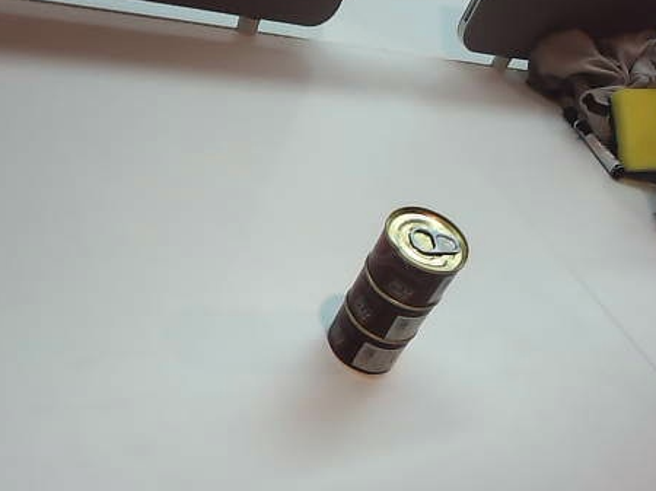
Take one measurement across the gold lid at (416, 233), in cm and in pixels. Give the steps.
Physical size: about 5.2 cm
Opposite edges: (389, 215), (462, 263)
Size in the image = sqrt((462 - 389)^2 + (263 - 215)^2) = 87 px
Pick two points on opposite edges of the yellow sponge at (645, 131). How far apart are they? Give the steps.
Physical size: about 10.3 cm
Opposite edges: (641, 89), (649, 170)
Size in the image = sqrt((649 - 641)^2 + (170 - 89)^2) = 81 px
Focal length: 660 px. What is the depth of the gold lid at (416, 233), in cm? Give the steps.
Distance = focal length * physical size / size in the image = 660 * 5.2 / 87 = 39.4 cm
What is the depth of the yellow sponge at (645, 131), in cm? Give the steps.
Distance = focal length * physical size / size in the image = 660 * 10.3 / 81 = 83.9 cm
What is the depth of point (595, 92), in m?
0.873
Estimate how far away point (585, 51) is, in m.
0.896
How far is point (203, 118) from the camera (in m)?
0.604
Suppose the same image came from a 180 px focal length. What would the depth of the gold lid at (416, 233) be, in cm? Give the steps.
Distance = focal length * physical size / size in the image = 180 * 5.2 / 87 = 10.8 cm
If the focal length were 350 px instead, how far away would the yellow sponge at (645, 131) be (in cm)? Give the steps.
Distance = focal length * physical size / size in the image = 350 * 10.3 / 81 = 44.5 cm
